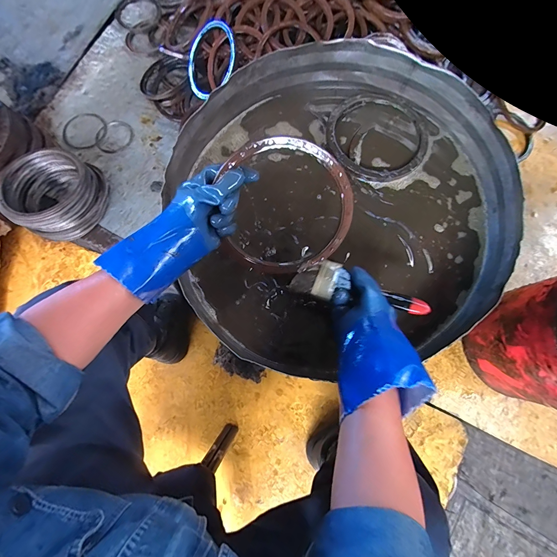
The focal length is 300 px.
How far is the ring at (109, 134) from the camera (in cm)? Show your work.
Endpoints: (95, 137), (134, 137)
Physical size ~ 12.5 cm
Size in the image = 134 - 95 = 39 px
Distance = focal length * physical size / size in the image = 300 * 12.5 / 39 = 96.2 cm
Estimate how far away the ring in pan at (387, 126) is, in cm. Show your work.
Endpoints: (325, 140), (431, 141)
Physical size ~ 20.6 cm
Size in the image = sqrt((431 - 325)**2 + (141 - 140)**2) = 106 px
Distance = focal length * physical size / size in the image = 300 * 20.6 / 106 = 58.3 cm
